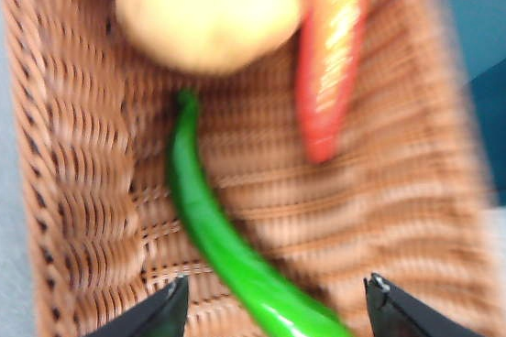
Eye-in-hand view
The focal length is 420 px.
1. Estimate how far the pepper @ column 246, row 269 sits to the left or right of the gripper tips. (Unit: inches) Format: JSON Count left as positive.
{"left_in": 0.6}
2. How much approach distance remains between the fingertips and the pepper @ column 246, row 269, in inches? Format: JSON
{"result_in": 2.3}
